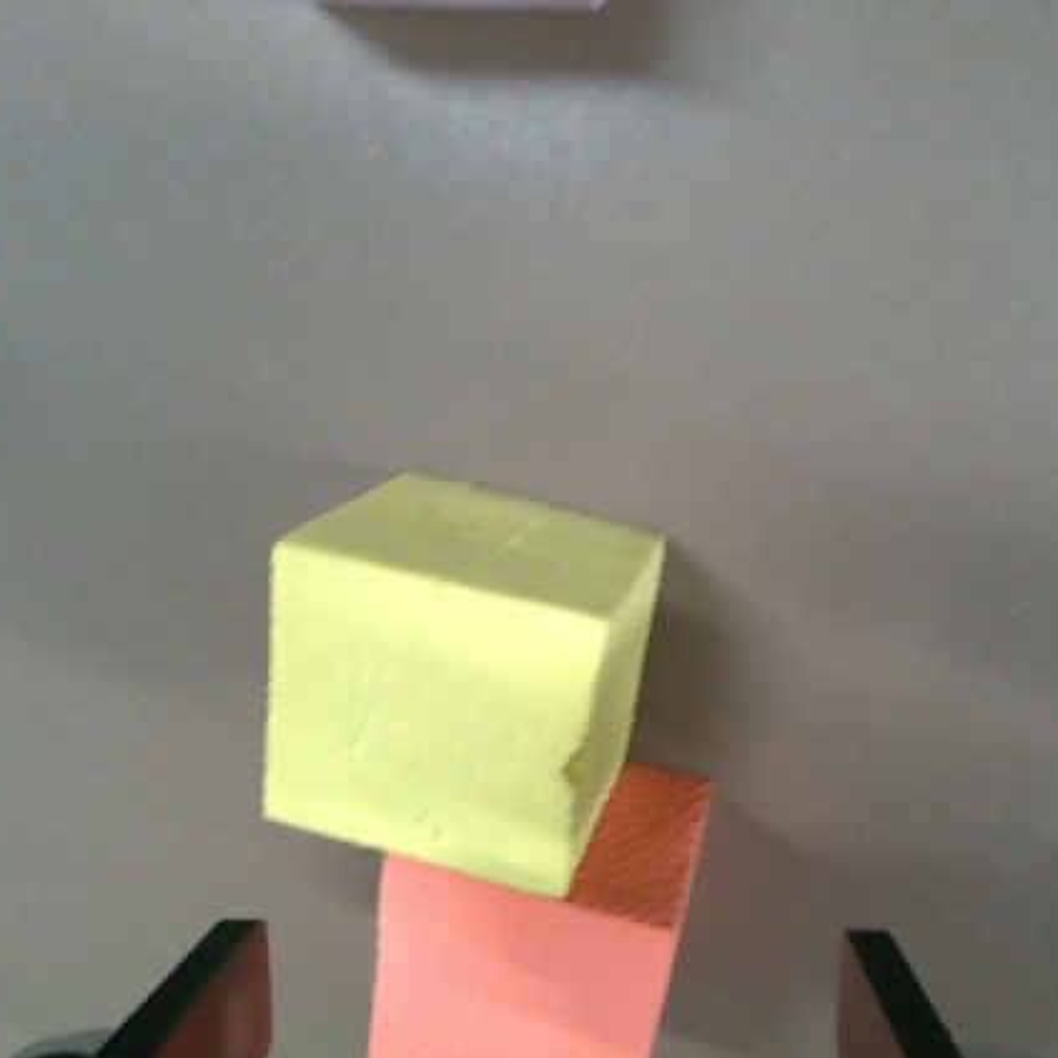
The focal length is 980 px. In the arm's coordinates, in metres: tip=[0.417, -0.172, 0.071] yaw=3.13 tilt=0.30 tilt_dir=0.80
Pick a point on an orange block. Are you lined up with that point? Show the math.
Orange block: at (535, 968)
Where the gripper would land: (600, 872)
Error right in the image ≈ -0.011 m
Error up in the image ≈ -0.017 m
Image right, in the arm's axes = (cos(yaw), sin(yaw)) = (cos(3.13), sin(3.13)) = (-1.000, 0.012)
Image up, in the arm's axes = (-sin(yaw), cos(yaw)) = (-0.012, -1.000)
Move = error right · image right + error up · image up = -0.011 · (-1.000, 0.012) + (-0.017) · (-0.012, -1.000) = (0.011, 0.017) m
Goal = tip + move = (0.417, -0.172) + (0.011, 0.017) = (0.428, -0.155) m
Distance to move = √(0.011² + 0.017²) = 0.02025 m
Lined up (within 0.02 m)? 0.02025 ≥ 0.02, so no
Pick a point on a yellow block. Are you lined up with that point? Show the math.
Yellow block: at (455, 683)
Where the gripper would land: (600, 872)
Error right in the image ≈ -0.022 m
Error up in the image ≈ 0.045 m
Image right, in the arm's axes = (cos(yaw), sin(yaw)) = (cos(3.13), sin(3.13)) = (-1.000, 0.012)
Image up, in the arm's axes = (-sin(yaw), cos(yaw)) = (-0.012, -1.000)
Move = error right · image right + error up · image up = -0.022 · (-1.000, 0.012) + 0.045 · (-0.012, -1.000) = (0.021, -0.045) m
Goal = tip + move = (0.417, -0.172) + (0.021, -0.045) = (0.438, -0.217) m
Distance to move = √(0.021² + (-0.045)²) = 0.050 m
Lined up (within 0.02 m)? 0.050 ≥ 0.02, so no
